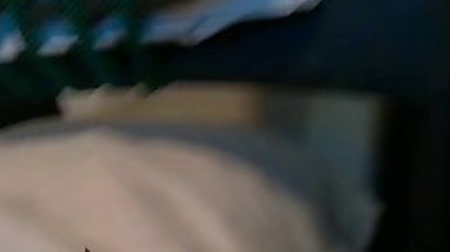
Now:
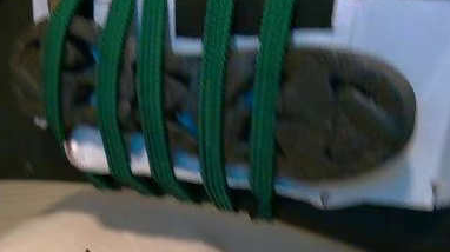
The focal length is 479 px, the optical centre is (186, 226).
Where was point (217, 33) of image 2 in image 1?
out of view
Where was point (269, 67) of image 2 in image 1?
out of view
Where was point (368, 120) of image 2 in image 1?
out of view
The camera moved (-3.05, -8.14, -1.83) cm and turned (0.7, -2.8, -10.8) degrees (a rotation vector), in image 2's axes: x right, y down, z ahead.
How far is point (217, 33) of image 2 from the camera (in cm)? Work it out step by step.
Same point in image 1: out of view, so can't triangulate
Depth ≈ 22.5 cm
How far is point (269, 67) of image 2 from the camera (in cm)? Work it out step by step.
Same point in image 1: out of view, so can't triangulate
Depth ≈ 21.5 cm
